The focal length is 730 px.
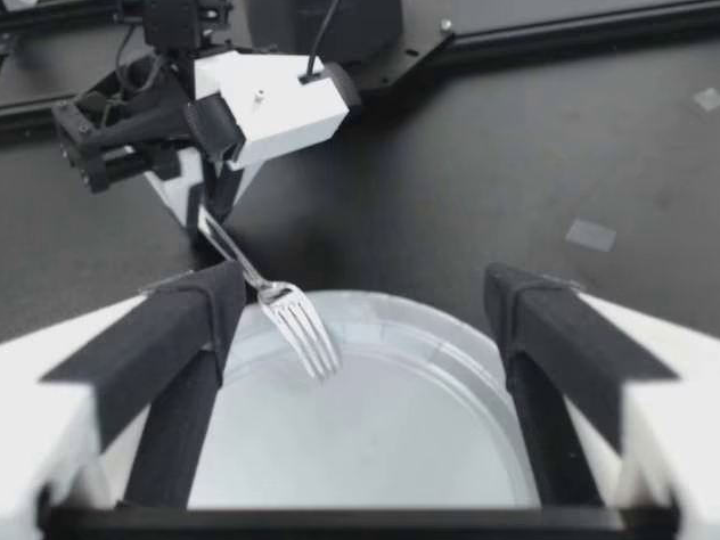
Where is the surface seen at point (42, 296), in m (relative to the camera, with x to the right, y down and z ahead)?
(-0.211, 0.018, 0.480)

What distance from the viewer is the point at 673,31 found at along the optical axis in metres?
0.589

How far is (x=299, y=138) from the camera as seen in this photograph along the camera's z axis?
15.16 inches

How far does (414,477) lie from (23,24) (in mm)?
618

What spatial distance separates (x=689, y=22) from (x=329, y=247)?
1.170 feet

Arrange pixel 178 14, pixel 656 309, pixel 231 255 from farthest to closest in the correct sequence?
pixel 231 255, pixel 656 309, pixel 178 14

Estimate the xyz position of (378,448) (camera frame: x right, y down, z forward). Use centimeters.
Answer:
(0.9, 8.2, 33.2)

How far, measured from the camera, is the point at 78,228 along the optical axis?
1.704 feet

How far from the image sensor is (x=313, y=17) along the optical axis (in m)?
0.532

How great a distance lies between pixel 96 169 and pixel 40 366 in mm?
327

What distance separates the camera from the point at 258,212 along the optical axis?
0.505 meters

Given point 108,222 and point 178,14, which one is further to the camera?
point 108,222

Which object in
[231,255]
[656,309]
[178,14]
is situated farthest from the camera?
[231,255]

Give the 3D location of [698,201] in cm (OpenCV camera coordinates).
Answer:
(21.9, -4.5, 47.1)

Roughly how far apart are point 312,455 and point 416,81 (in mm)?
349

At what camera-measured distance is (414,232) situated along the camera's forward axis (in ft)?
1.565

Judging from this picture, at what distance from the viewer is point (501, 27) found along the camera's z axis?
1.944 feet

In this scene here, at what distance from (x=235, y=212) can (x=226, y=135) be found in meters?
0.151

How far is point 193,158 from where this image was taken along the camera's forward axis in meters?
0.415

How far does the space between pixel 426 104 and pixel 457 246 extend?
150 mm

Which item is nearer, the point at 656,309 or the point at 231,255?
the point at 656,309

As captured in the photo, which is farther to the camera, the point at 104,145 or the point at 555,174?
the point at 555,174

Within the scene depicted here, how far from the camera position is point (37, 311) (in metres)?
0.472
